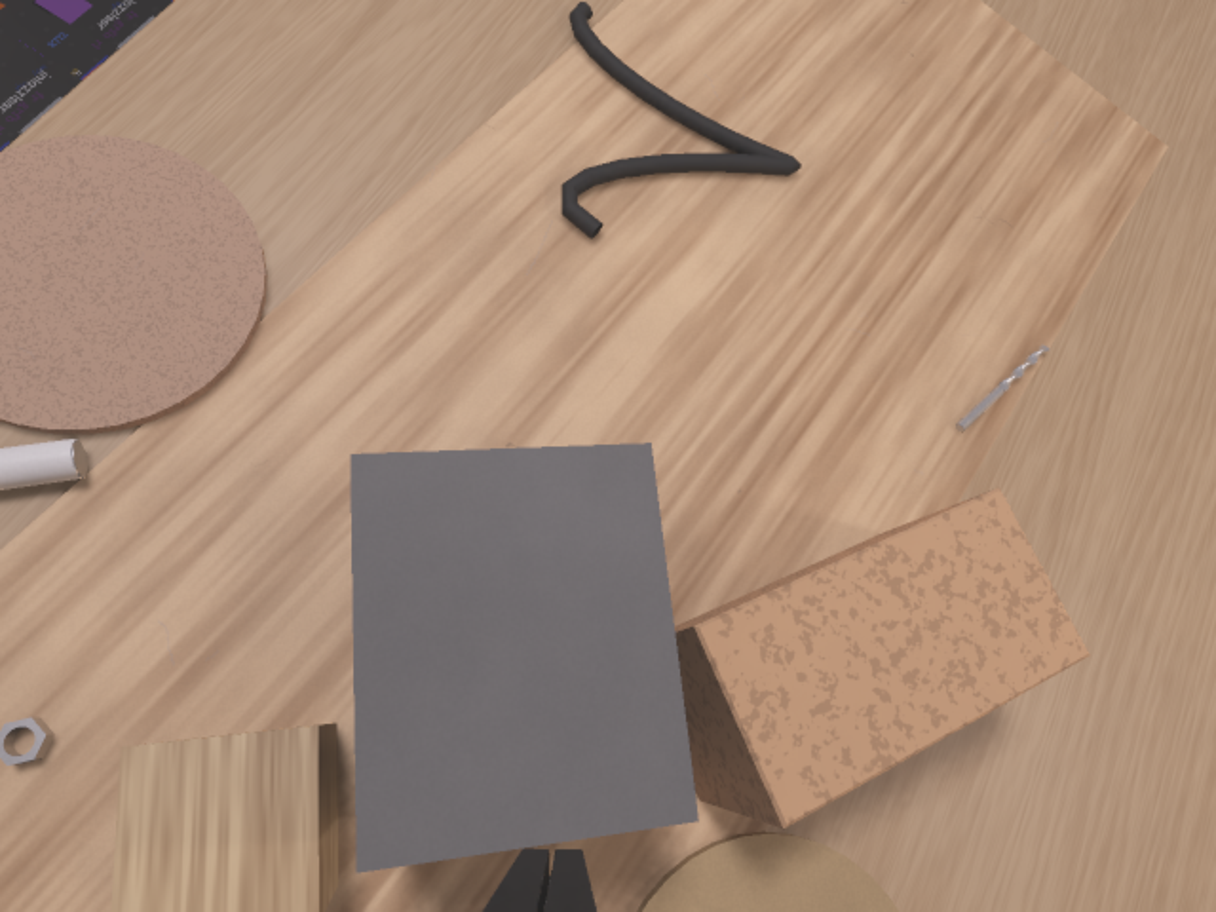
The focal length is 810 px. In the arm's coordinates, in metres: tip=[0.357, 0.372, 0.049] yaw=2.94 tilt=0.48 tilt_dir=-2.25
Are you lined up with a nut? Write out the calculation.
Nut: at (38, 747)
Where the gripper would land: (522, 841)
Error right in the image ≈ -0.107 m
Error up in the image ≈ 0.012 m
Image right, in the arm's axes = (cos(yaw), sin(yaw)) = (cos(2.94), sin(2.94)) = (-0.980, 0.200)
Image up, in the arm's axes = (-sin(yaw), cos(yaw)) = (-0.200, -0.980)
Move = error right × image right + error up × image up = -0.107 × (-0.980, 0.200) + 0.012 × (-0.200, -0.980) = (0.102, -0.033) m
New position = tip + move = (0.357, 0.372) + (0.102, -0.033) = (0.459, 0.339) m
Length of the move = √(0.102² + (-0.033)²) = 0.107 m
Lined up (within 0.02 m)? 0.107 ≥ 0.02, so no
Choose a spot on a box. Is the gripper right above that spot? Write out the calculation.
Box: at (867, 660)
Where the gripper would land: (522, 841)
Error right in the image ≈ 0.079 m
Error up in the image ≈ 0.032 m
Image right, in the arm's axes = (cos(yaw), sin(yaw)) = (cos(2.94), sin(2.94)) = (-0.980, 0.200)
Image up, in the arm's axes = (-sin(yaw), cos(yaw)) = (-0.200, -0.980)
Move = error right × image right + error up × image up = 0.079 × (-0.980, 0.200) + 0.032 × (-0.200, -0.980) = (-0.084, -0.016) m
New position = tip + move = (0.357, 0.372) + (-0.084, -0.016) = (0.273, 0.356) m
Length of the move = √((-0.084)² + (-0.016)²) = 0.086 m
Lined up (within 0.02 m)? 0.086 ≥ 0.02, so no
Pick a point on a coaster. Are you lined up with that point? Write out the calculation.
Coaster: at (118, 284)
Where the gripper would land: (522, 841)
Error right in the image ≈ -0.110 m
Error up in the image ≈ 0.135 m
Image right, in the arm's axes = (cos(yaw), sin(yaw)) = (cos(2.94), sin(2.94)) = (-0.980, 0.200)
Image up, in the arm's axes = (-sin(yaw), cos(yaw)) = (-0.200, -0.980)
Move = error right × image right + error up × image up = -0.110 × (-0.980, 0.200) + 0.135 × (-0.200, -0.980) = (0.081, -0.154) m
New position = tip + move = (0.357, 0.372) + (0.081, -0.154) = (0.438, 0.218) m
Length of the move = √(0.081² + (-0.154)²) = 0.174 m
Lined up (within 0.02 m)? 0.174 ≥ 0.02, so no
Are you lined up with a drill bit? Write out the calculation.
Drill bit: at (998, 390)
Where the gripper would land: (522, 841)
Error right in the image ≈ 0.169 m
Error up in the image ≈ 0.127 m
Image right, in the arm's axes = (cos(yaw), sin(yaw)) = (cos(2.94), sin(2.94)) = (-0.980, 0.200)
Image up, in the arm's axes = (-sin(yaw), cos(yaw)) = (-0.200, -0.980)
Move = error right × image right + error up × image up = 0.169 × (-0.980, 0.200) + 0.127 × (-0.200, -0.980) = (-0.191, -0.091) m
New position = tip + move = (0.357, 0.372) + (-0.191, -0.091) = (0.166, 0.281) m
Length of the move = √((-0.191)² + (-0.091)²) = 0.212 m
Lined up (within 0.02 m)? 0.212 ≥ 0.02, so no
